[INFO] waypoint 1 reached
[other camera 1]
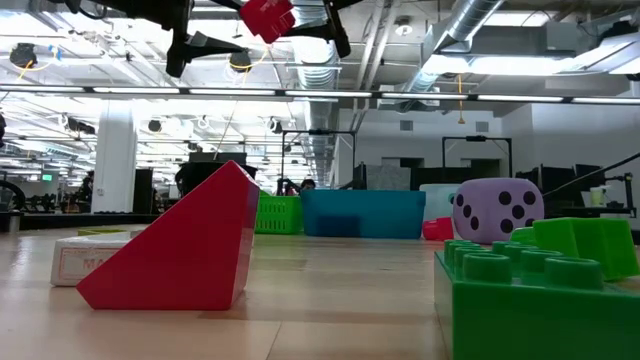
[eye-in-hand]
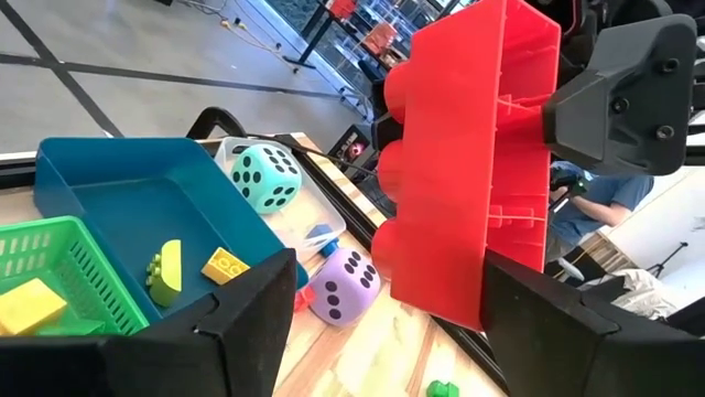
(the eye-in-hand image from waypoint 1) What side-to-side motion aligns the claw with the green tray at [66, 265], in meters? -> left: 0.262
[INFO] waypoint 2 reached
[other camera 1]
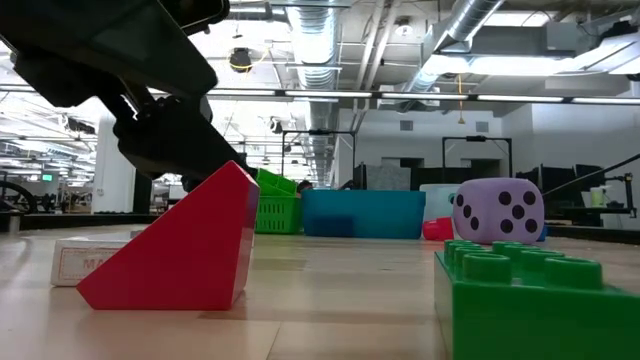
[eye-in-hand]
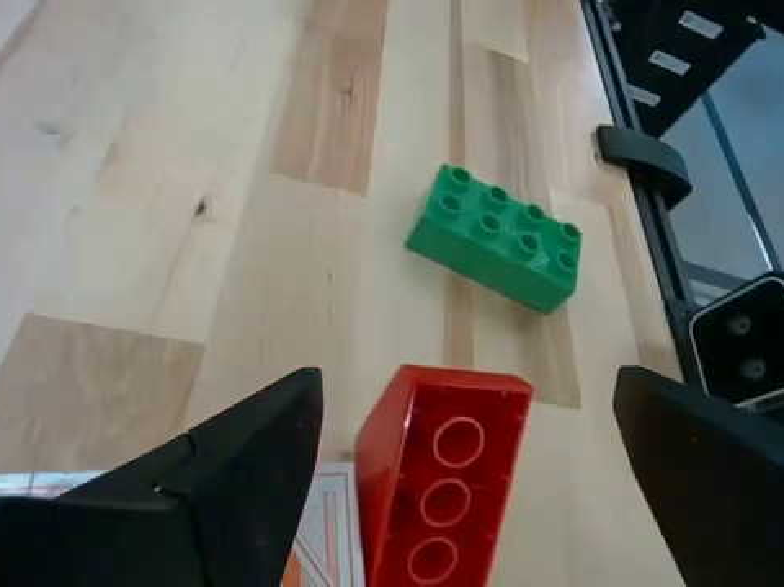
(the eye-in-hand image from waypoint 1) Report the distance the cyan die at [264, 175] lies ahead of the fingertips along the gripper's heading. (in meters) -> 0.407
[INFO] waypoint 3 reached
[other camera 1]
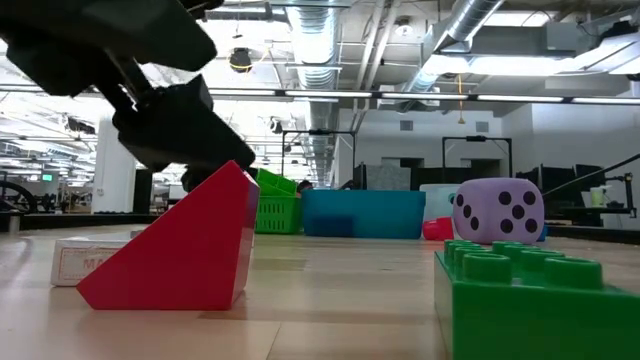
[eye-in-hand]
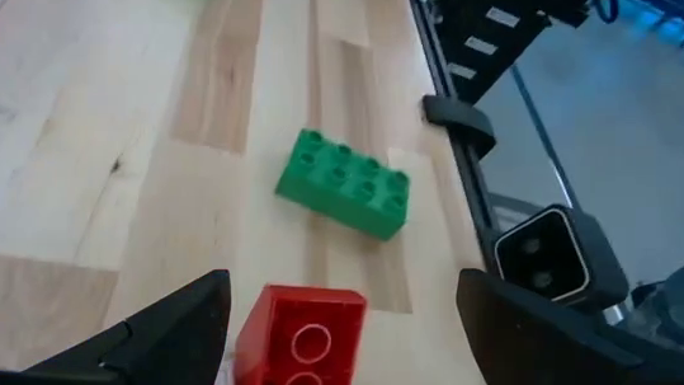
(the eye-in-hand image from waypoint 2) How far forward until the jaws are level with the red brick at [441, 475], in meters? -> 0.008
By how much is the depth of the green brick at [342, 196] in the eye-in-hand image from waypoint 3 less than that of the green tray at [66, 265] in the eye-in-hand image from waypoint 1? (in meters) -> 0.109
